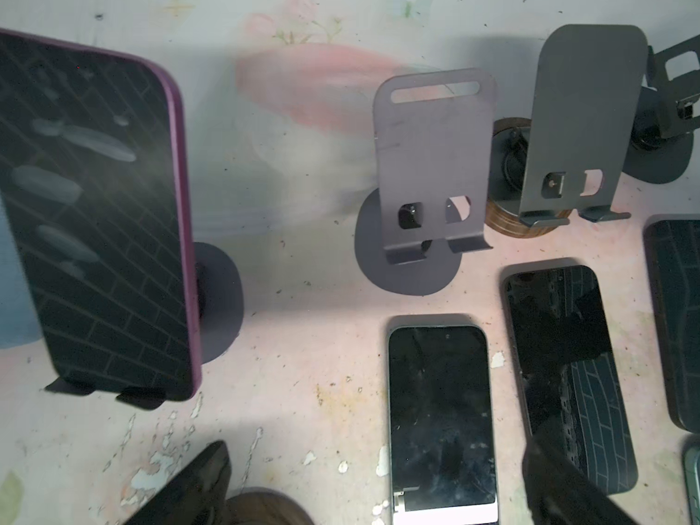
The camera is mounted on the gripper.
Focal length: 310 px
If a vertical line through the gripper splits the frame and I delete the piece holding the dark phone at (80, 210), is it the left or right piece that gets deleted? Answer: left
A robot must accept the correct claim about distance to the camera. Which does it accept: the flat phone at (442, 416) is nearer or the dark phone at (80, 210) is nearer? Answer: the dark phone is nearer
Are both of these false from the camera's view: 'the dark phone at (80, 210) is right of the gripper' and 'the gripper is left of the dark phone at (80, 210)'? Answer: yes
If the image were cropped to keep only x >= width / 2, would the part of the phone stand at (217, 300) be cut out? Answer: yes
If pixel size alone were used to judge real size, would that method underestimate or overestimate the dark phone at (80, 210) relative to the flat phone at (442, 416)? Answer: overestimate
Gust hitting the phone stand at (217, 300) on its centre-facing side: would it move right or left in the photo? Answer: left
